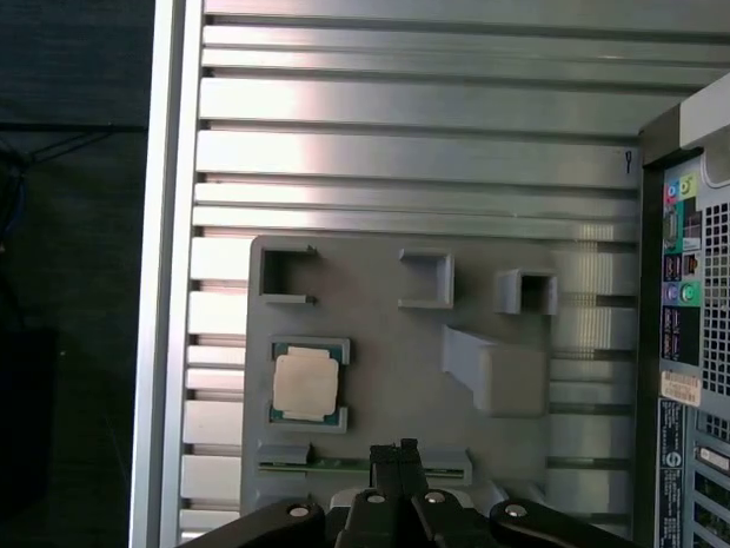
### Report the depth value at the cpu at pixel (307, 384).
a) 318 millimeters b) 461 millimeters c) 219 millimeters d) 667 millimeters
a

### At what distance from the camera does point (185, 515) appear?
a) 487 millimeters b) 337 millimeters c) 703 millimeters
b

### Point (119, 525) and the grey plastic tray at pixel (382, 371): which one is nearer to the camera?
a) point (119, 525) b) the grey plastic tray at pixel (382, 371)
b

